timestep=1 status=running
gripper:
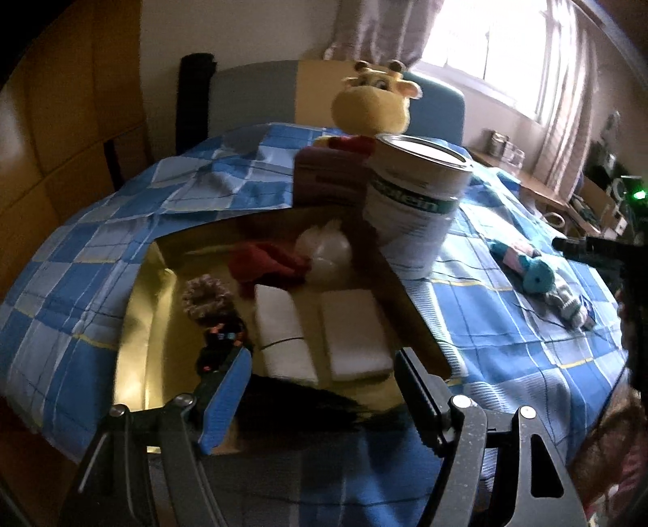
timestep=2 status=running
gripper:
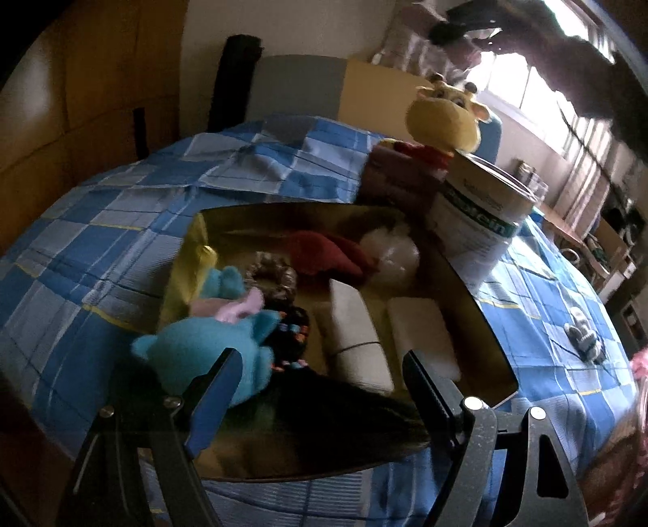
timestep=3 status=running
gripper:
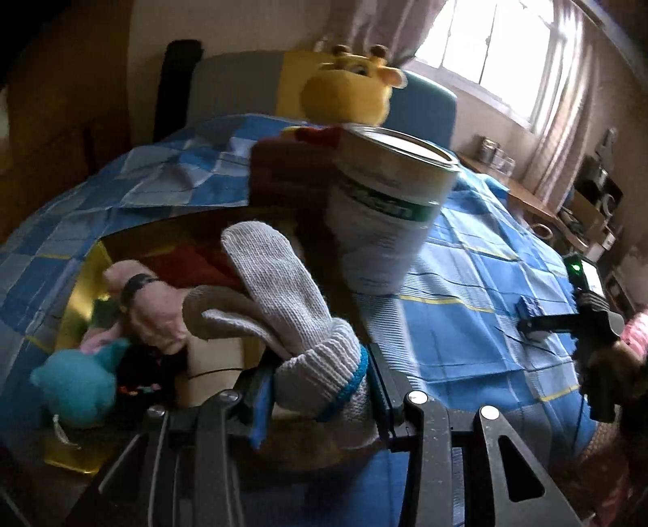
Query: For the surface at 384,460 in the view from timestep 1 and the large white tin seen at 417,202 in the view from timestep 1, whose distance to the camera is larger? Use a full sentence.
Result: Checking the surface at 384,460 in the view from timestep 1 against the large white tin seen at 417,202 in the view from timestep 1, the farther from the camera turns out to be the large white tin seen at 417,202 in the view from timestep 1.
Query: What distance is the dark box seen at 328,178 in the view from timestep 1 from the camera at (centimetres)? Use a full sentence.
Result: Judging by eye, the dark box seen at 328,178 in the view from timestep 1 is 32.0cm from the camera.
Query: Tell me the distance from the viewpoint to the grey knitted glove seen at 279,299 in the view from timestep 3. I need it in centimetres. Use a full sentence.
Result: Measured from the camera, the grey knitted glove seen at 279,299 in the view from timestep 3 is 10.4cm away.
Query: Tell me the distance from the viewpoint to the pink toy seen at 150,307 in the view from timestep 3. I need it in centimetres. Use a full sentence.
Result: The pink toy seen at 150,307 in the view from timestep 3 lies at roughly 16.0cm from the camera.
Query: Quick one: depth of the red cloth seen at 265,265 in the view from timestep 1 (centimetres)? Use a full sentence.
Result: The estimated depth of the red cloth seen at 265,265 in the view from timestep 1 from the camera is 27.4cm.
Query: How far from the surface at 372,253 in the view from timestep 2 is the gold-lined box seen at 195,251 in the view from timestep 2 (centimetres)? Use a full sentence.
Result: The straight-line distance between the gold-lined box seen at 195,251 in the view from timestep 2 and the surface at 372,253 in the view from timestep 2 is 20.5cm.
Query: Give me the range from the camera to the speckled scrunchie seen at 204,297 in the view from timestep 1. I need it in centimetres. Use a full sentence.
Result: Judging by eye, the speckled scrunchie seen at 204,297 in the view from timestep 1 is 26.9cm from the camera.
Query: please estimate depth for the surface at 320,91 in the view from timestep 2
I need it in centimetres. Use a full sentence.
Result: The surface at 320,91 in the view from timestep 2 has a depth from the camera of 75.5cm.
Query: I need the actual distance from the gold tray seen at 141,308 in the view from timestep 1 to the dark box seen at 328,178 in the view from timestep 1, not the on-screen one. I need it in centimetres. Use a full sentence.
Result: Measured point to point, the gold tray seen at 141,308 in the view from timestep 1 and the dark box seen at 328,178 in the view from timestep 1 are 29.1cm apart.
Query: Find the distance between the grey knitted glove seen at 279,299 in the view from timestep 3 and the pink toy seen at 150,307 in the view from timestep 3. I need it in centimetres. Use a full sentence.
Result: The distance from the grey knitted glove seen at 279,299 in the view from timestep 3 to the pink toy seen at 150,307 in the view from timestep 3 is 12.9cm.
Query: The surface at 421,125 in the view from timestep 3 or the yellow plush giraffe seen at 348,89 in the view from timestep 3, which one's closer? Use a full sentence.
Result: The yellow plush giraffe seen at 348,89 in the view from timestep 3 and the surface at 421,125 in the view from timestep 3 differ in depth, and the closer of them is the yellow plush giraffe seen at 348,89 in the view from timestep 3.
